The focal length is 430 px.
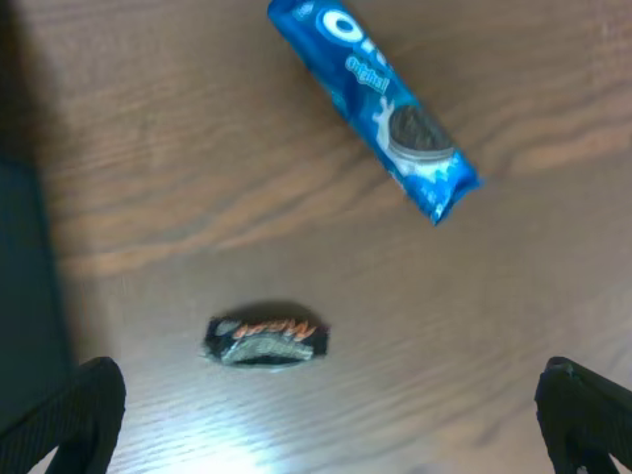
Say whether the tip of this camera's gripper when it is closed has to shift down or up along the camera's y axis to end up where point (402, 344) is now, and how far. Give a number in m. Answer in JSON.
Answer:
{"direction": "down", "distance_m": 0.041}

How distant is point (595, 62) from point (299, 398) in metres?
0.334

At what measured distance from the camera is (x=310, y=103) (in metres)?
0.313

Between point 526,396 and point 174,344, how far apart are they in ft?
0.816

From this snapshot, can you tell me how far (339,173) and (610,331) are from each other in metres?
0.227

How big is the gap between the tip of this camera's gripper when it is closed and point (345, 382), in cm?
21.3

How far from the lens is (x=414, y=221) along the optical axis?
306 millimetres

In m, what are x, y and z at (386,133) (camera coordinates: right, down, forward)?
(0.046, -0.067, 0.276)

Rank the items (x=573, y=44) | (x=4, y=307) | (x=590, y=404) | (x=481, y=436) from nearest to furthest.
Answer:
(x=590, y=404), (x=4, y=307), (x=481, y=436), (x=573, y=44)

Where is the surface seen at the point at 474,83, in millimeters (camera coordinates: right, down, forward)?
(119, -115, 316)

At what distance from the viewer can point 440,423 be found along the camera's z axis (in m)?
0.294

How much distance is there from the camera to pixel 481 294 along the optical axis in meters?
0.302

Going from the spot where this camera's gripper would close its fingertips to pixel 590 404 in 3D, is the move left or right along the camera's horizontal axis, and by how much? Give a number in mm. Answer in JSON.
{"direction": "right", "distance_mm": 47}

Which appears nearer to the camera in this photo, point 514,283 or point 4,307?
point 4,307

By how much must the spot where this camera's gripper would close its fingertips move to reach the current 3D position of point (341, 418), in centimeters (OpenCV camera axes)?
(1.5, 9.1, 19.9)

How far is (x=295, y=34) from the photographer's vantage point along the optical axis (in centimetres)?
28.4

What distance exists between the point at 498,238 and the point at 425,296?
2.68 inches

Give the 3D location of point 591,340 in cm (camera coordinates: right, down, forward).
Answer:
(19.9, 7.4, 30.0)

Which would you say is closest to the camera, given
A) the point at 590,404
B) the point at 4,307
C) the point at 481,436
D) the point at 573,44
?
the point at 590,404

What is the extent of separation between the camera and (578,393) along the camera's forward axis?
0.256 ft

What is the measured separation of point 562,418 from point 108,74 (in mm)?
342

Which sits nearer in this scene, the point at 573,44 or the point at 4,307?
the point at 4,307

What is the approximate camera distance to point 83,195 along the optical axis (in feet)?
1.001

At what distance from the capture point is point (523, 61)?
0.318 meters

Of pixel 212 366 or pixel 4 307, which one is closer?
pixel 4 307

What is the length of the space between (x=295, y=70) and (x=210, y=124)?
0.244 ft

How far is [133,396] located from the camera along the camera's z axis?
294mm
